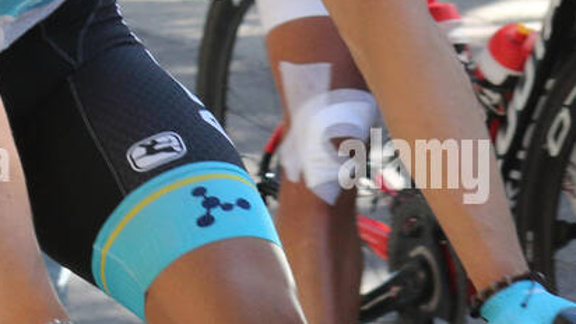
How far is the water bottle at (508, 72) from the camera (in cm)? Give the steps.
Edge pixels: (533, 27), (491, 120)
Physical span ~ 17.6 cm
Span in pixels = sqrt((533 - 491)**2 + (120 - 27)**2) = 102 px
Focal length ~ 2810 px
Distance from the camera = focal length * physical span / span in pixels = 2810 * 17.6 / 102 = 484.9 cm
